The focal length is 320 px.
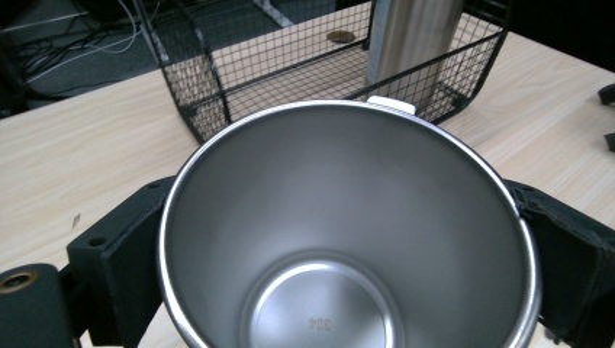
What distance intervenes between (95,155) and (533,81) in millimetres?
578

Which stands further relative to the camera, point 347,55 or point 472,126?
point 347,55

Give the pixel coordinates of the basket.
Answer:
(196, 87)

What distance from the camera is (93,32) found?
188.9cm

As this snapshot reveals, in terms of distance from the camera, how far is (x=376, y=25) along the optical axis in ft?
1.10

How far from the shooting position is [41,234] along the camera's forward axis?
292 mm

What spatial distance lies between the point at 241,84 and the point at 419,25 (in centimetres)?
23.8

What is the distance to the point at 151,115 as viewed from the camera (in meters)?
0.40

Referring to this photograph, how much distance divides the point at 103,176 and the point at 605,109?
0.61 m

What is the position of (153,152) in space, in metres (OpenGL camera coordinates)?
(-0.175, 0.023, -0.357)

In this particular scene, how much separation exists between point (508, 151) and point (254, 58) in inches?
14.41

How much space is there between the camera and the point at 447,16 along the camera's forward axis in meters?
0.30

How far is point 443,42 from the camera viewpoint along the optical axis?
31.7cm

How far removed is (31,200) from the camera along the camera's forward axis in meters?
0.32

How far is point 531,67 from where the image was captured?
46.4cm

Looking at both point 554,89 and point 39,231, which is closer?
point 39,231

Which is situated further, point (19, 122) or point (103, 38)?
point (103, 38)

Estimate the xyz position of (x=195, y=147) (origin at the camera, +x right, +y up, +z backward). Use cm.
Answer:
(-12.8, 3.0, -36.2)

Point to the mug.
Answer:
[348, 239]
